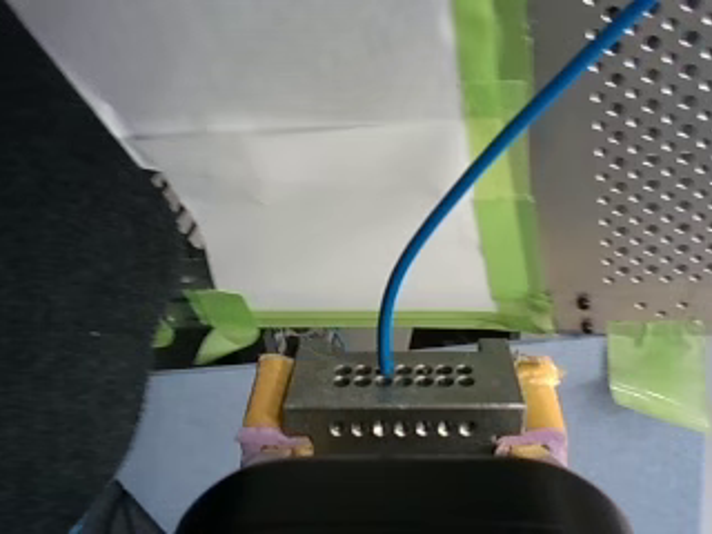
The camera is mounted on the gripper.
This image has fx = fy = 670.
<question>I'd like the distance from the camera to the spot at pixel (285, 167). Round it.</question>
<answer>20 inches, roughly.</answer>
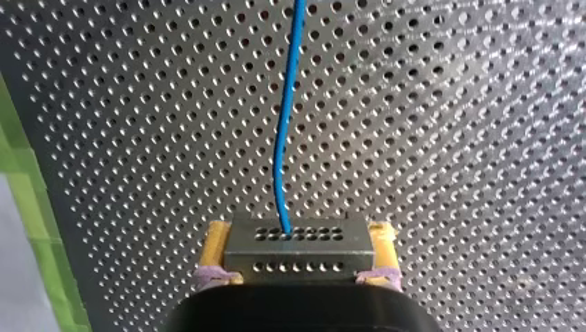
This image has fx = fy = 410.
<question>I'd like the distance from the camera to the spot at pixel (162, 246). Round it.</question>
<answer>18 inches, roughly.</answer>
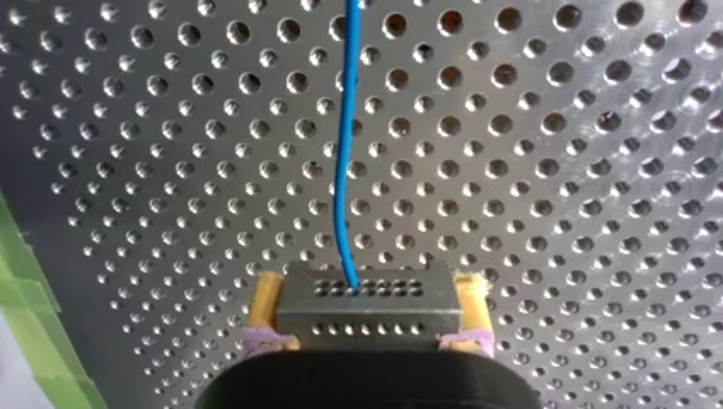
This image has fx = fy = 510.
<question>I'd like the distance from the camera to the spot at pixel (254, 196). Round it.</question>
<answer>9 inches, roughly.</answer>
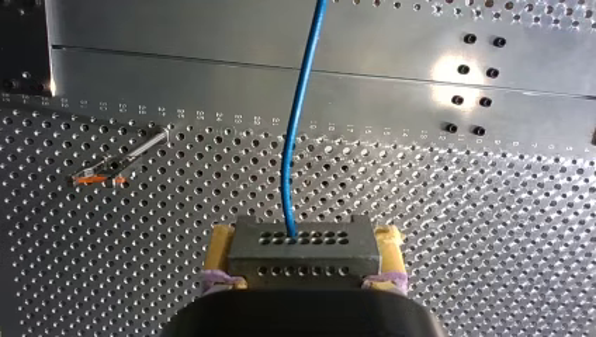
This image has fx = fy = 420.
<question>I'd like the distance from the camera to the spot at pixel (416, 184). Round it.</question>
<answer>19 inches, roughly.</answer>
